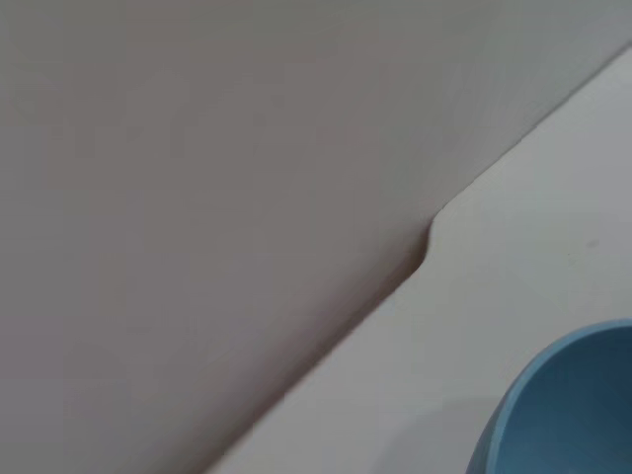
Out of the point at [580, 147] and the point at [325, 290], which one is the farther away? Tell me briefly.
The point at [580, 147], by depth.

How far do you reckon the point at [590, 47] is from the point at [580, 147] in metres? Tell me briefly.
Straight line: 0.097m.

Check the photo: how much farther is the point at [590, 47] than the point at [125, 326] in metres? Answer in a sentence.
The gap is 0.240m.

